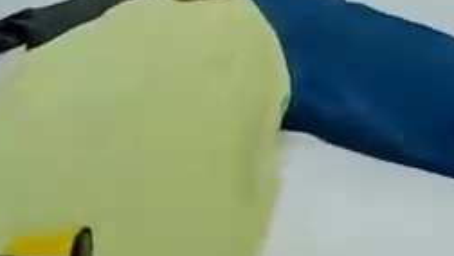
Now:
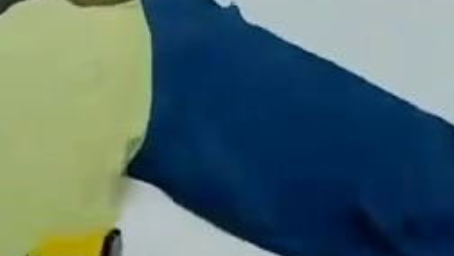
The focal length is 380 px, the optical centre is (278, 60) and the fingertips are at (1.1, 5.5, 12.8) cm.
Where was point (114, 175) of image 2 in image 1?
[271, 132]
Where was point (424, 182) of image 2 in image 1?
out of view
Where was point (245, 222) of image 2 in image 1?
[389, 149]
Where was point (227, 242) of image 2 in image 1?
[377, 166]
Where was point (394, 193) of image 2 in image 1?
out of view
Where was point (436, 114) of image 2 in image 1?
out of view
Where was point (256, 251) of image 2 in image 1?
[401, 169]
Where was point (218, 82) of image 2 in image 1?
[339, 48]
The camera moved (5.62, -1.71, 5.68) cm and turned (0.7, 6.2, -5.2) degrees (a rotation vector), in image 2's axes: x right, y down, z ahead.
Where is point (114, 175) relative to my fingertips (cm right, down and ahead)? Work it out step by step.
In image 1: (271, 132)
Lens distortion: too large to triangulate
Estimated depth ~ 19.3 cm
Right of the camera ~ -9.2 cm
Down from the camera ~ 6.5 cm
From the fingertips = (right, down, depth) - fingertips = (-9.2, 6.5, 19.3) - (1.1, 5.5, 12.8) = (-10.3, 1.0, 6.5) cm
Between the fingers? no
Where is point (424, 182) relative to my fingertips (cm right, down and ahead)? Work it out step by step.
In image 1: out of view, so can't triangulate
Estimated depth ~ 18.7 cm
Right of the camera ~ 7.9 cm
Down from the camera ~ 6.6 cm
From the fingertips = (right, down, depth) - fingertips = (7.9, 6.6, 18.7) - (1.1, 5.5, 12.8) = (6.8, 1.1, 5.9) cm
Between the fingers? no
